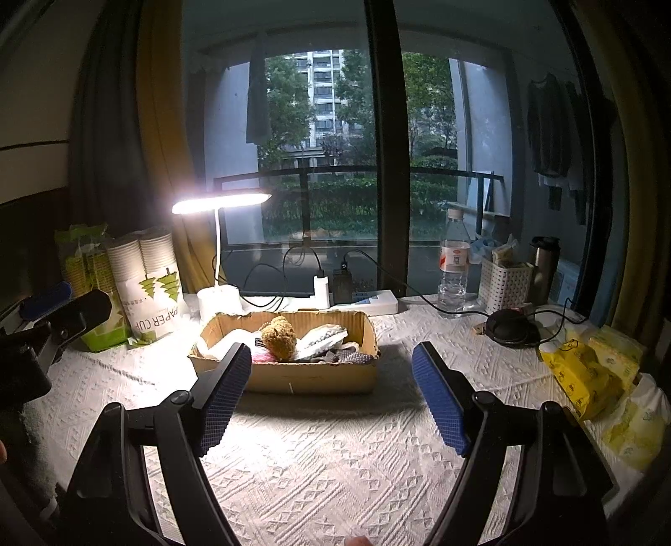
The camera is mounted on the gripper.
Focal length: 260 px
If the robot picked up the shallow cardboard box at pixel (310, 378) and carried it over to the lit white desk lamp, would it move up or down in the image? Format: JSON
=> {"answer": "up"}
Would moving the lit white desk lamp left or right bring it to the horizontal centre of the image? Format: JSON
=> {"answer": "right"}
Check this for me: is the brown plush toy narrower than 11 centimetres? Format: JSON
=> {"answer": true}
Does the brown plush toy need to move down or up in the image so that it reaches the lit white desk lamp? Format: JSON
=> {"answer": "up"}
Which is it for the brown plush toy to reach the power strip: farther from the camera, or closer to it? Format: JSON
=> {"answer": "farther"}
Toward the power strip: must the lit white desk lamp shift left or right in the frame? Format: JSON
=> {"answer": "right"}
